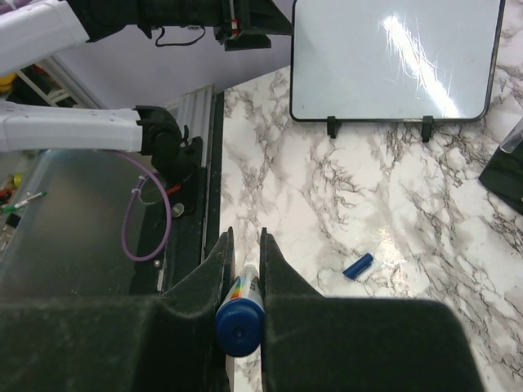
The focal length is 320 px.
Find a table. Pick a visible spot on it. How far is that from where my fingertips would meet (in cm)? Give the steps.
Where the fingertips would meet: at (250, 240), depth ≈ 14.9 cm
Table: at (327, 212), depth ≈ 47.1 cm
Ahead = object depth − fingertip depth = 47.1 − 14.9 = 32.2 cm
Right of the fingertips ≈ 9.9 cm
Down from the fingertips ≈ 0.2 cm
Straight-line distance = √(ahead² + right² + down²) = √(32.2² + 9.9² + 0.2²) = 33.7 cm
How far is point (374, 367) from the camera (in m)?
0.030
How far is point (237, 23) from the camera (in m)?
0.445
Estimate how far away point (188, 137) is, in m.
0.676
